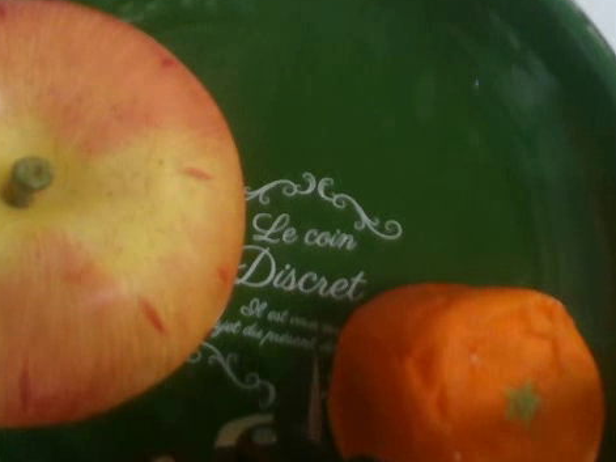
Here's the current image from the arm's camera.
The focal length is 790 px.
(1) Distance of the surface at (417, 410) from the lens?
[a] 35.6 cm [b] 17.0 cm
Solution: b
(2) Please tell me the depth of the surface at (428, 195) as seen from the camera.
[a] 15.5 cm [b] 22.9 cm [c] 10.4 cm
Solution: b
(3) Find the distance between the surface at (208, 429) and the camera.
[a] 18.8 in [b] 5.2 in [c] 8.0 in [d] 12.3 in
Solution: c
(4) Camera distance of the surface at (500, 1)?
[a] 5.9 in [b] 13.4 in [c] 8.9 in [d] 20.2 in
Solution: c
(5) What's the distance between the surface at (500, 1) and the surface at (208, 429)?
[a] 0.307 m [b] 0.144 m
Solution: b
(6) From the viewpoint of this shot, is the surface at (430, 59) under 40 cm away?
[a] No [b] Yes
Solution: b
